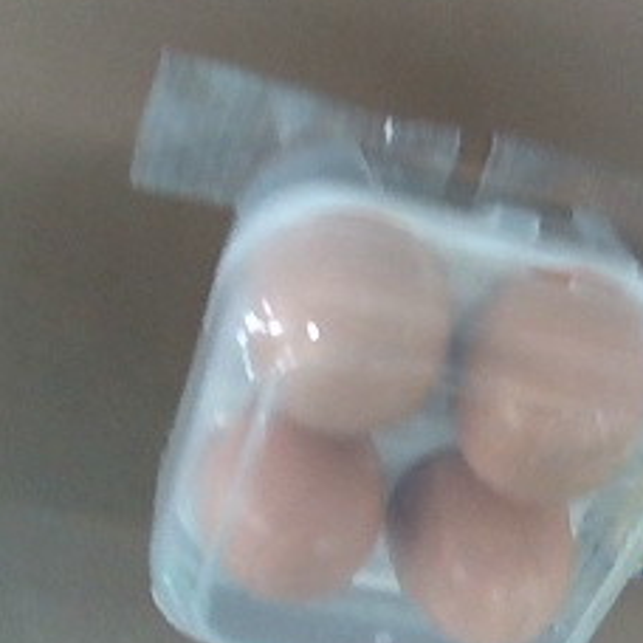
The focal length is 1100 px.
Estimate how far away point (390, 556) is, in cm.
25.6
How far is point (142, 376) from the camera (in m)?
0.265
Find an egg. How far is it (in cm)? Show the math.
Location: (486, 559)
Edge pixels: (390, 512), (562, 603)
Size in pixels = sqrt((562 - 390)^2 + (603 - 512)^2) = 195 px
True size ≈ 4.4 cm
Distance = focal length * true size / size in pixels = 1100 * 4.4 / 195 = 24.8 cm
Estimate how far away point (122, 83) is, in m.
0.230
